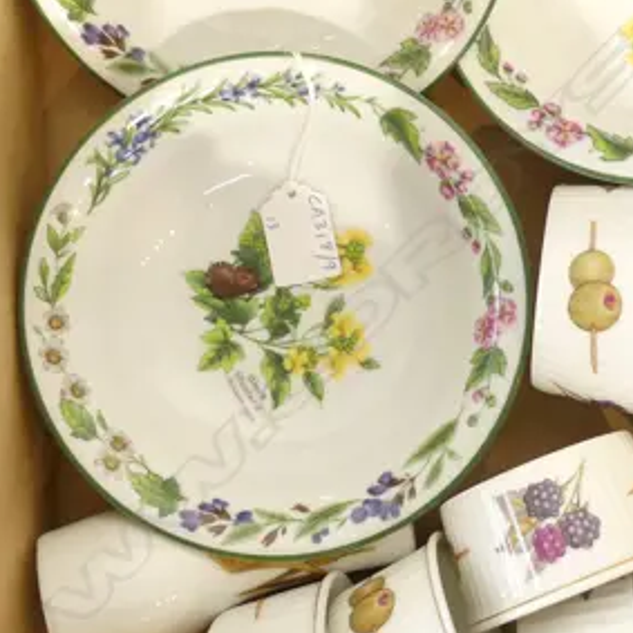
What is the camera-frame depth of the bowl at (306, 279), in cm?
55.2
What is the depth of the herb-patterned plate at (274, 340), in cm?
55.2
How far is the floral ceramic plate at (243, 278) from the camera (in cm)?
55.2
